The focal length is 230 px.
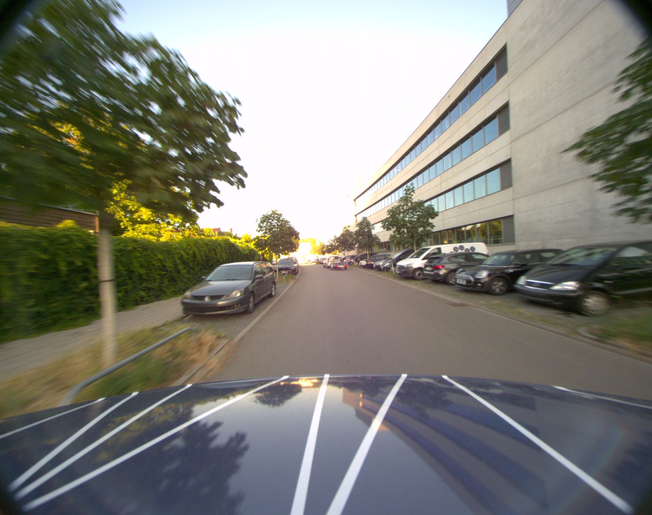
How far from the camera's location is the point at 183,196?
2846 mm

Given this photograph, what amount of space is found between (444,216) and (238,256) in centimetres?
1838

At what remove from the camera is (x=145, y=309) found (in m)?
7.95

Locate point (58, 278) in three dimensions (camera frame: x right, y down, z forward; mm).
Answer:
(-6337, 431, 5406)

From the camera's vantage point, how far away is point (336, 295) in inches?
398

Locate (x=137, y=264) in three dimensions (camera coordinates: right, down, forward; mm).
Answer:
(-6348, 135, 7664)

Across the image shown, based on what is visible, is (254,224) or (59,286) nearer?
(59,286)

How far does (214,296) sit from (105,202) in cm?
344

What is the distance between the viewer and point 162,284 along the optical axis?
29.4 feet

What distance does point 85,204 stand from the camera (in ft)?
9.18

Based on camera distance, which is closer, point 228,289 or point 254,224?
point 228,289

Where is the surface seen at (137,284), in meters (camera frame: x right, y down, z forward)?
(-6.58, 0.86, 7.92)

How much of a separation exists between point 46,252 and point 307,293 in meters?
7.79

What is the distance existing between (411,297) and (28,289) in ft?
34.3

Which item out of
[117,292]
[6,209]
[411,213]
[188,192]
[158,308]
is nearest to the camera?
[6,209]

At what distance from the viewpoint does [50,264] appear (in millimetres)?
5267

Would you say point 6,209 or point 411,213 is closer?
point 6,209

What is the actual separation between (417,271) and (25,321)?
1384 cm

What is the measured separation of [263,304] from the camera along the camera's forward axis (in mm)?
8223

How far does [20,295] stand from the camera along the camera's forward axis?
4.84 metres

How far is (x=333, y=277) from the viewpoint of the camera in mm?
17577

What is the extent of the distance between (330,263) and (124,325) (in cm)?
2158

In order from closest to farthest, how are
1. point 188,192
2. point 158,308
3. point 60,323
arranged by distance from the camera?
point 188,192
point 60,323
point 158,308
